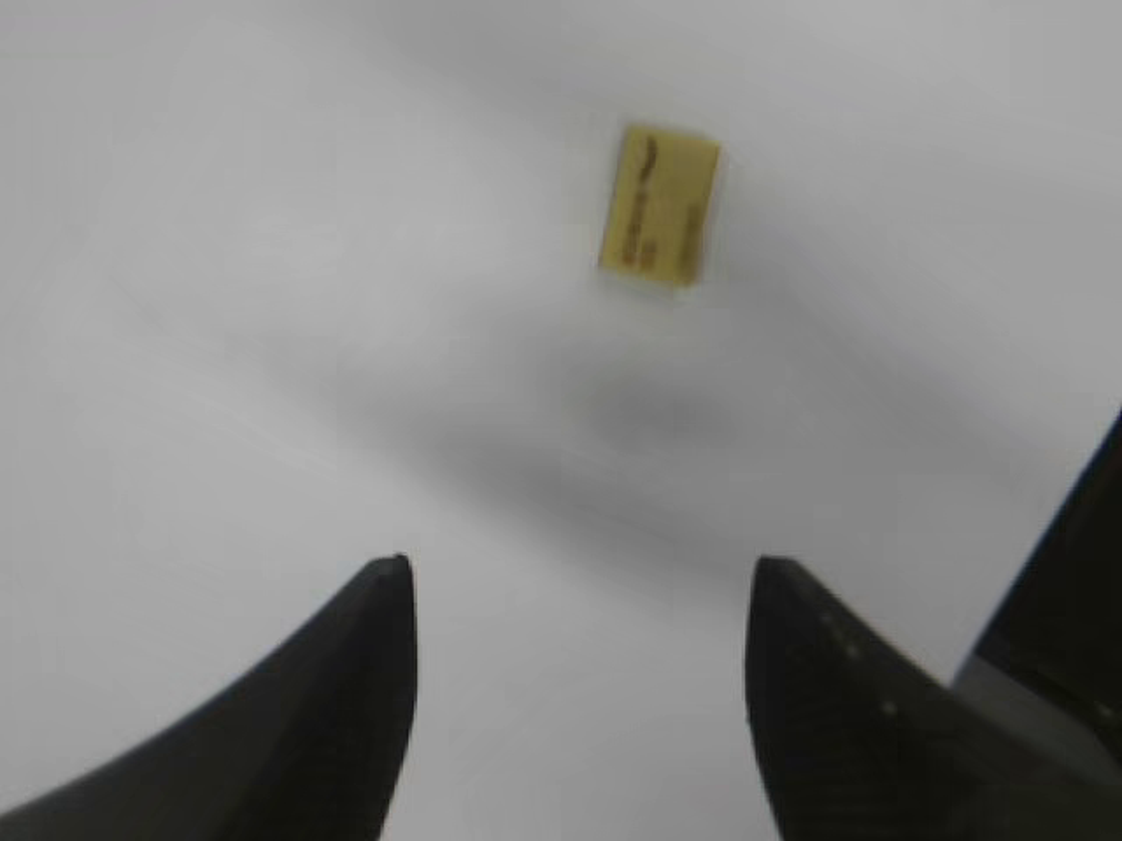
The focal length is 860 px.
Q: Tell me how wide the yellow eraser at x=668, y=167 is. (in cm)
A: About 2.0 cm, judging by the image.
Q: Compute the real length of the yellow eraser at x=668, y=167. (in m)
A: Somewhere around 0.031 m.
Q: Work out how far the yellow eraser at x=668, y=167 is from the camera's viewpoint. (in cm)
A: 18.6 cm or so.
